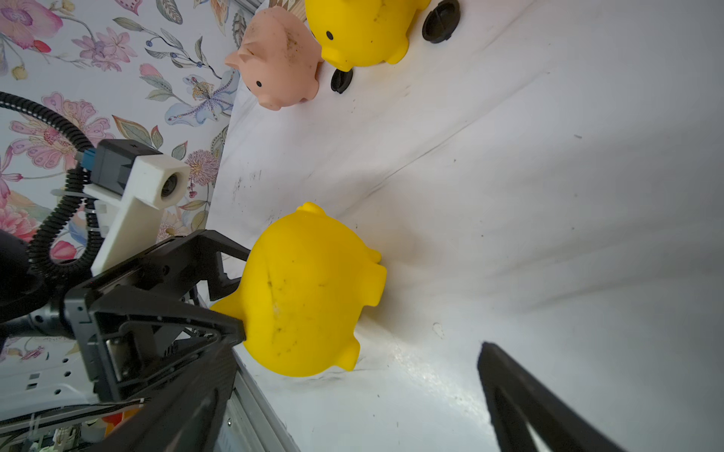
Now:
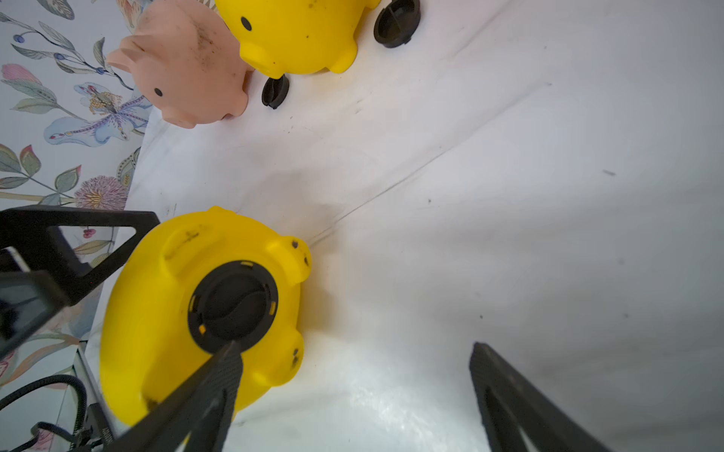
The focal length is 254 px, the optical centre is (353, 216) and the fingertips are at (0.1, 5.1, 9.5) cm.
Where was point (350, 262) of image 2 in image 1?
[395, 206]
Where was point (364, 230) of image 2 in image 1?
[407, 183]
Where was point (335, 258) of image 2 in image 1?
[384, 203]
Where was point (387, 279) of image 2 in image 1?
[421, 216]
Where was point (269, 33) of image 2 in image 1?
[345, 41]
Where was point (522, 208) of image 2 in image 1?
[517, 163]
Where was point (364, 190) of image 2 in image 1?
[408, 154]
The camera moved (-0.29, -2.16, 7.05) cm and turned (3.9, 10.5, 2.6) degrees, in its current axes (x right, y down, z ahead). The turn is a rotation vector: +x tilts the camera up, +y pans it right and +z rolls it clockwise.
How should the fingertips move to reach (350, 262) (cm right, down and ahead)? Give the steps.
Match in image 1: (395, 206)
Lens distortion: small, but non-square pixels can throw off triangulation
Estimated depth ≈ 16.8 cm
Right of the camera ≈ -0.2 cm
Down from the camera ≈ 2.8 cm
Offset = (right, down, depth) − fingertips = (-0.2, 2.8, 16.8) − (0.1, 5.1, 9.5) = (-0.3, -2.3, 7.3) cm
Would the fingertips close on that exact spot? no
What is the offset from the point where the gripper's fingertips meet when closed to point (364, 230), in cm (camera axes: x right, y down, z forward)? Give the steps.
Match in image 1: (407, 183)
Lens distortion: small, but non-square pixels can throw off triangulation
Estimated depth ≈ 16.6 cm
Right of the camera = (x − centre x) × depth / focal length = (364 − 353) × 16.6 / 254 = 0.7 cm
Down from the camera = (y − centre y) × depth / focal length = (230 − 216) × 16.6 / 254 = 0.9 cm
Offset = (right, down, depth) − fingertips = (0.7, 0.9, 16.6) − (0.1, 5.1, 9.5) = (0.6, -4.2, 7.1) cm
Would the fingertips close on that exact spot? no
